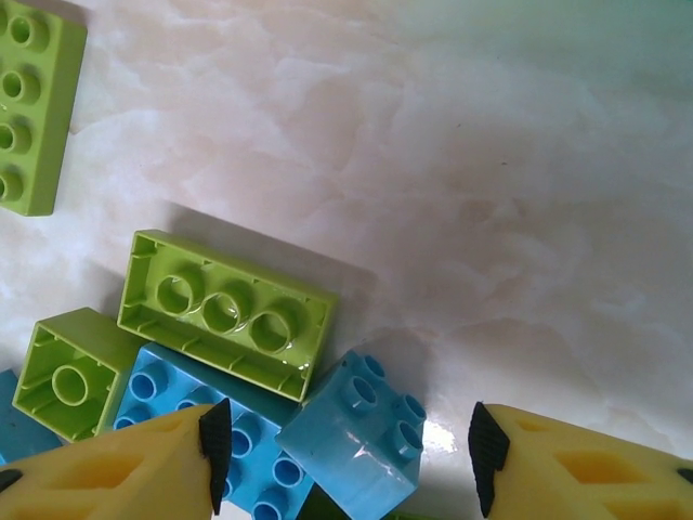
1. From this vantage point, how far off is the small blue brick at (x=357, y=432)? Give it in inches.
Close to 4.2 in.
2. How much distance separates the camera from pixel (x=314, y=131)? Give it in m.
Looks like 0.124 m.
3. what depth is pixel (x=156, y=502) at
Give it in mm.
Close to 62 mm.
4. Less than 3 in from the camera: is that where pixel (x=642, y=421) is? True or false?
false
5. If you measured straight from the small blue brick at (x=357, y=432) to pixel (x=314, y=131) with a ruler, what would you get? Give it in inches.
Close to 3.3 in.
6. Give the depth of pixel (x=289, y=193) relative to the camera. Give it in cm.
12.9 cm.
